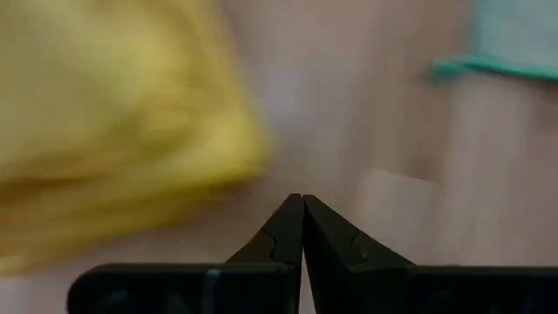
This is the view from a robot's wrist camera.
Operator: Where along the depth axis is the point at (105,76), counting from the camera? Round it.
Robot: 10 cm or so.
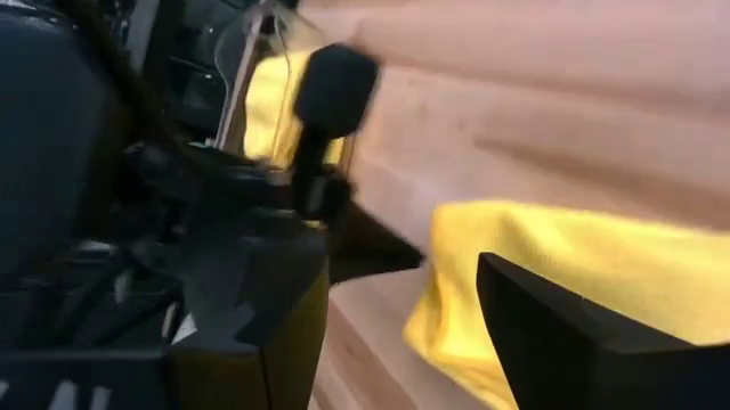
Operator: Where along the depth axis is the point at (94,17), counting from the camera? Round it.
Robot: 10 cm or so.
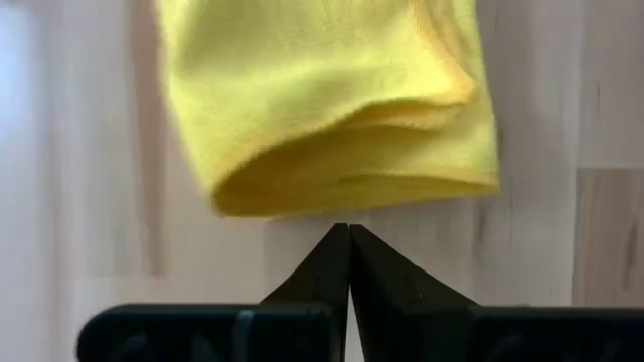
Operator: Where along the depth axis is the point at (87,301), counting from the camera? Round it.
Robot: 13 cm or so.
